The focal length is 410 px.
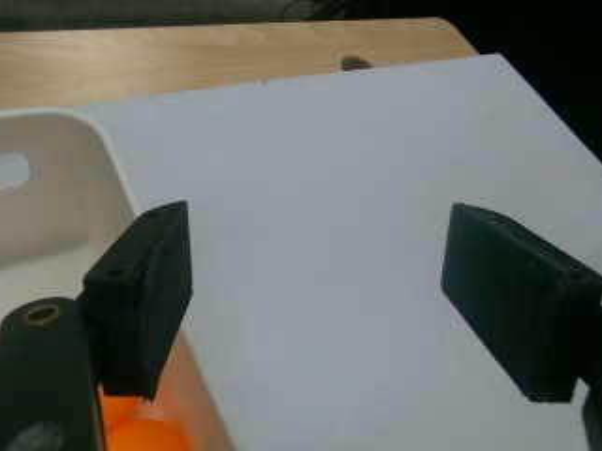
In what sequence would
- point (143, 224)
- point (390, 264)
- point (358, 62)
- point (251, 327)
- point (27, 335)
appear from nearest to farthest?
1. point (27, 335)
2. point (143, 224)
3. point (251, 327)
4. point (390, 264)
5. point (358, 62)

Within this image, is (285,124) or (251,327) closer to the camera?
(251,327)

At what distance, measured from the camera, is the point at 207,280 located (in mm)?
251

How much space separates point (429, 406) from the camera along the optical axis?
26.8 centimetres

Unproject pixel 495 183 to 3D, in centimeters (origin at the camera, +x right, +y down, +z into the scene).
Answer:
(19.5, -4.3, 42.1)

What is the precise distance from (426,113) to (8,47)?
15.17 inches

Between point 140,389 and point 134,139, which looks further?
point 134,139

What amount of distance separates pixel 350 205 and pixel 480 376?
155mm

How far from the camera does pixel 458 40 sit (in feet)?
2.004

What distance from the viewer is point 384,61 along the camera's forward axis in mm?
503

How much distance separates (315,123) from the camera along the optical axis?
36.2 cm

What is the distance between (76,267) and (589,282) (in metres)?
0.230

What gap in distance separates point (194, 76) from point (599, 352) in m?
0.364

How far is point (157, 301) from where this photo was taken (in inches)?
3.04

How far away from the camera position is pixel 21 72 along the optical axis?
0.295 m

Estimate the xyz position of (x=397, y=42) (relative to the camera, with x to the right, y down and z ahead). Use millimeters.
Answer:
(125, -240, 538)

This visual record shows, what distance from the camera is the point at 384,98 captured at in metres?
0.422
